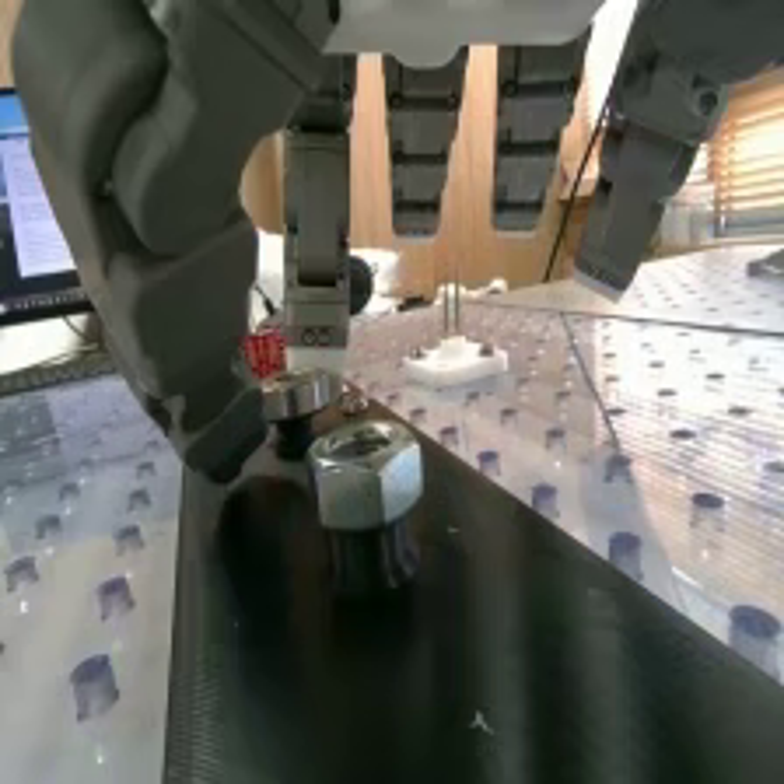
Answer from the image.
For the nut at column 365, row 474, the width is 1.8 centimetres.
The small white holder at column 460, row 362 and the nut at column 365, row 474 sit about 14.6 centimetres from each other.
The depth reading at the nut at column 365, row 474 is 7.7 centimetres.
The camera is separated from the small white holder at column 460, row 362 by 21.8 centimetres.
